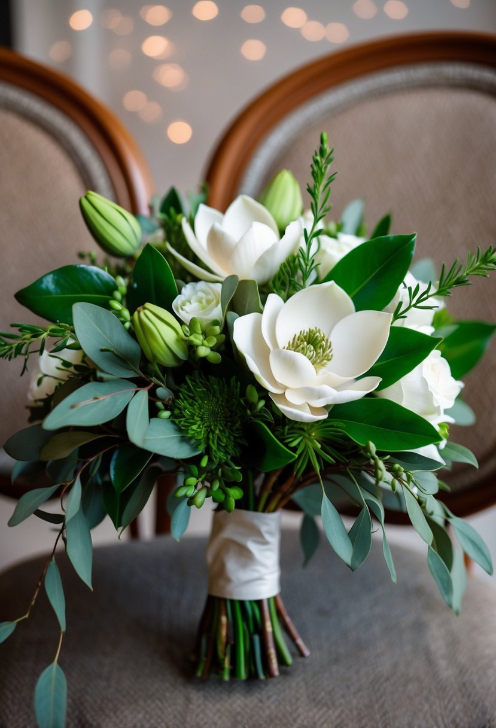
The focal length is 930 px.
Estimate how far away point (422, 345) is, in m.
0.754
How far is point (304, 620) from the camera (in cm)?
96.1
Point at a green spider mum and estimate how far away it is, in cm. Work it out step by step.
Pixel: (211, 415)
Edge pixels: (191, 376), (233, 457)
Size in pixels = sqrt((233 - 191)^2 + (457 - 376)^2) = 91 px
Physical size: about 7.4 cm
Depth = focal length * physical size / size in pixels = 930 * 7.4 / 91 = 75.6 cm
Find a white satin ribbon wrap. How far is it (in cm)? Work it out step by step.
Pixel: (245, 555)
Edge pixels: (242, 598), (247, 510)
Size in pixels = sqrt((247 - 242)^2 + (598 - 510)^2) = 88 px
Physical size: about 8.2 cm
Depth = focal length * physical size / size in pixels = 930 * 8.2 / 88 = 86.7 cm
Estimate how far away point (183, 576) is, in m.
1.045
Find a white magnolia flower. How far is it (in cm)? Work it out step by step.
Pixel: (312, 349)
Edge pixels: (243, 355), (385, 343)
Size in pixels = sqrt((385 - 243)^2 + (355 - 343)^2) = 143 px
Physical size: about 11.6 cm
Depth = focal length * physical size / size in pixels = 930 * 11.6 / 143 = 75.4 cm
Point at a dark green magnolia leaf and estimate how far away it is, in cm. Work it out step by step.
Pixel: (382, 424)
Edge pixels: (329, 413), (439, 437)
Size in pixels = sqrt((439 - 329)^2 + (437 - 413)^2) = 113 px
Physical size: about 9.1 cm
Depth = focal length * physical size / size in pixels = 930 * 9.1 / 113 = 74.9 cm
